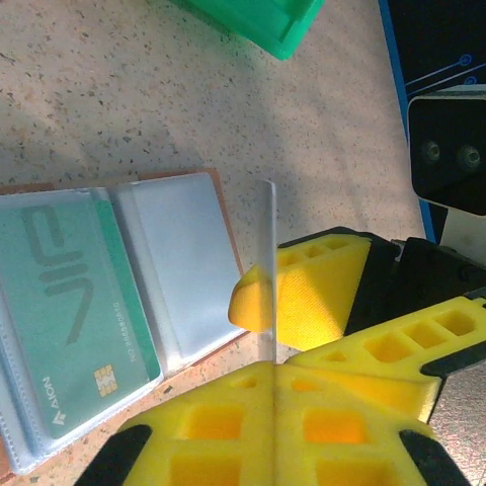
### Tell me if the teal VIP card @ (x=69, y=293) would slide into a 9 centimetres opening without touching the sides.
Yes

